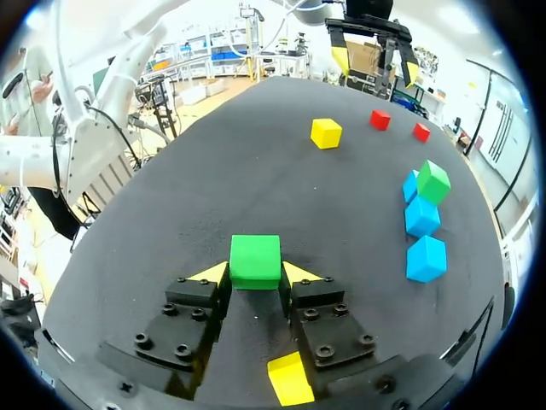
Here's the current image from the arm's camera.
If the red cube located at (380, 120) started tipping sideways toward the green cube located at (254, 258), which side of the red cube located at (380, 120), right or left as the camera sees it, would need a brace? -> left
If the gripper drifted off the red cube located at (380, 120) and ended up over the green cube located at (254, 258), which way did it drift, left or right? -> left
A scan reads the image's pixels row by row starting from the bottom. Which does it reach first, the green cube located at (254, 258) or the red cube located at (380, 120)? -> the green cube
